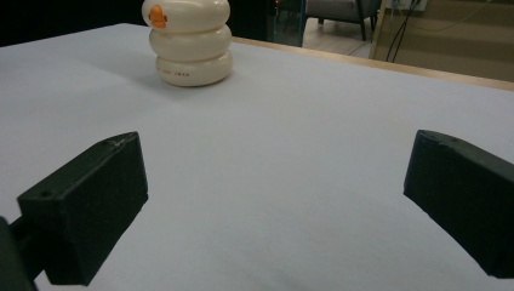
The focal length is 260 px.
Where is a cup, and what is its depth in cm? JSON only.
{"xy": [189, 41], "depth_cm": 30.0}
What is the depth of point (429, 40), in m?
1.273
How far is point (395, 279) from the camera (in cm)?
13.6
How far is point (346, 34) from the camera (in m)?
3.367
